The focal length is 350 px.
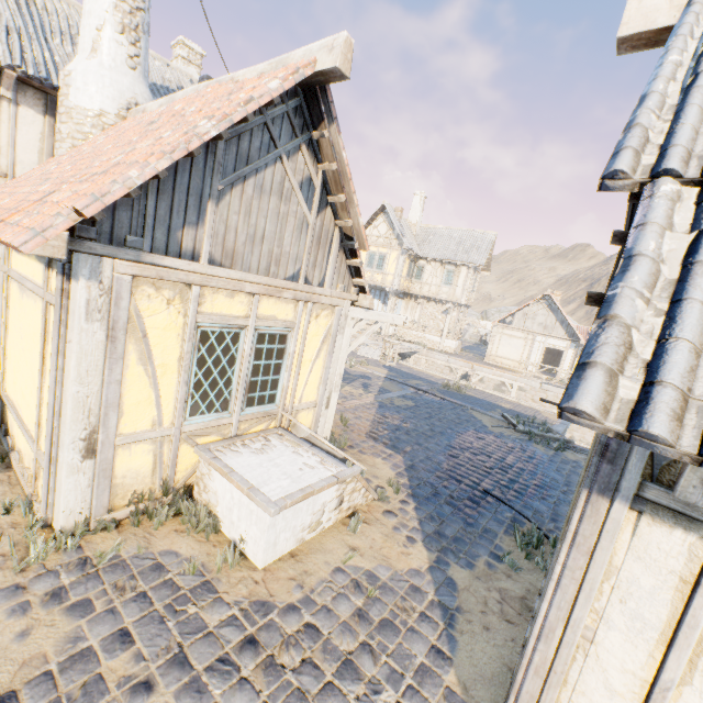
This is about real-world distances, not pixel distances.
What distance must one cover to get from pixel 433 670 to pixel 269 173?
18.6ft

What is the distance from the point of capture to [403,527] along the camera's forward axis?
202 inches

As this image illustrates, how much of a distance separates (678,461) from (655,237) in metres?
1.23

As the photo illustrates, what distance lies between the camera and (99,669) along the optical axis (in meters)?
2.68

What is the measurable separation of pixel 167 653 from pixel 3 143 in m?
9.43

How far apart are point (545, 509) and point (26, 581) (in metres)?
7.44

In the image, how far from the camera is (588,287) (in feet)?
262

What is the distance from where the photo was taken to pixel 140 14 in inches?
284

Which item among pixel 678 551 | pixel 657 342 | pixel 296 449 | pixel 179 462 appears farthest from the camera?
pixel 296 449

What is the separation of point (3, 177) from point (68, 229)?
644 centimetres

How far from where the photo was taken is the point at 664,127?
73.3 inches

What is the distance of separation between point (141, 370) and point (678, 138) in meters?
4.68

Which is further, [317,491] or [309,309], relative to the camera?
[309,309]

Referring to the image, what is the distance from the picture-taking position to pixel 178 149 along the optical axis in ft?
10.7

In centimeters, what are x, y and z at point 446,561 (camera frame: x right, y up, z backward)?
(125, -277, -462)

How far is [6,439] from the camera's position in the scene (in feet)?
16.3

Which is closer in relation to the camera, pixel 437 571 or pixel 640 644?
pixel 640 644

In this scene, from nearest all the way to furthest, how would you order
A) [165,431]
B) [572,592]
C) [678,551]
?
[678,551] → [572,592] → [165,431]

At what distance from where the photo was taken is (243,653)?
9.87ft

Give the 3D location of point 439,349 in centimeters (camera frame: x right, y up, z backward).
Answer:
(718, 13, -2855)

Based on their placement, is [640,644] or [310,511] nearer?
[640,644]

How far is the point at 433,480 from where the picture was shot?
22.1 ft

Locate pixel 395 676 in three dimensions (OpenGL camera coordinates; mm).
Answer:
(391, -2851, -3088)
